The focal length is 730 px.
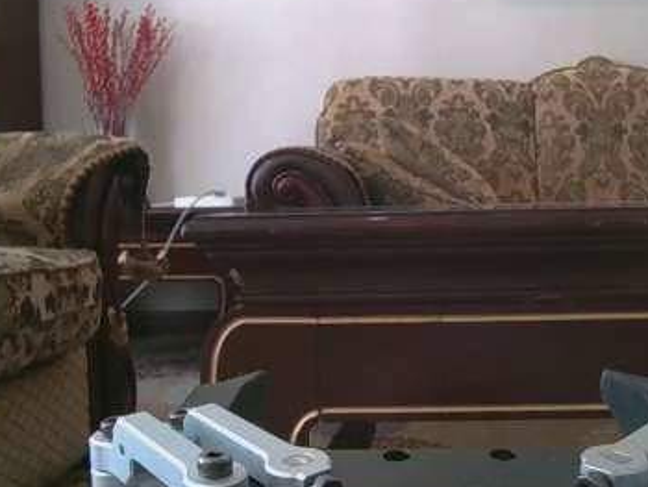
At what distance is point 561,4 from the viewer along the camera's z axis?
2.689 metres

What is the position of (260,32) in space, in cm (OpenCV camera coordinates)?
(-24.4, -82.1, 284.4)

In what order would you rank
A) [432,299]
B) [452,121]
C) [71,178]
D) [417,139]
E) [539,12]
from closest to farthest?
[432,299] < [71,178] < [417,139] < [452,121] < [539,12]

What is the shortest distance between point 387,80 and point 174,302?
118.3 cm

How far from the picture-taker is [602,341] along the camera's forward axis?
0.694m

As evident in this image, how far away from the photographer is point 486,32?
2732 millimetres

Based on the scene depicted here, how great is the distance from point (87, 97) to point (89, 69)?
0.342 ft

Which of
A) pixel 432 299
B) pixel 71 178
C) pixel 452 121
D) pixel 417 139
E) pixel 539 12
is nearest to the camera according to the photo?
pixel 432 299

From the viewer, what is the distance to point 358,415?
0.730 meters

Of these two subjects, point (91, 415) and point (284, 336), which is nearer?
point (284, 336)

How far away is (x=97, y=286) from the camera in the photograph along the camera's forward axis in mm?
1290

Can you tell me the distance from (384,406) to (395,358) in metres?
0.049

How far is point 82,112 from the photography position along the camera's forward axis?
9.681ft

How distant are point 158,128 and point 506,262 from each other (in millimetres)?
2422

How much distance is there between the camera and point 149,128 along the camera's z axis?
2.920 meters

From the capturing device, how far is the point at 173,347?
2.628 m

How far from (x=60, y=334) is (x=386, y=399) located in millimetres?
660

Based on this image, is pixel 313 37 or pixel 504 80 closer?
pixel 504 80

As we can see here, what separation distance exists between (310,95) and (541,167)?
3.100 ft

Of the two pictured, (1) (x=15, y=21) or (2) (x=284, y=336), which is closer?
(2) (x=284, y=336)

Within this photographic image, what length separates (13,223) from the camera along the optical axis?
135.0cm

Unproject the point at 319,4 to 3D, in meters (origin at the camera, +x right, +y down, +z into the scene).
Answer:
(-0.015, -0.925, 2.808)

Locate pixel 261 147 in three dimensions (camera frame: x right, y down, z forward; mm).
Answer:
(-235, -374, 2853)
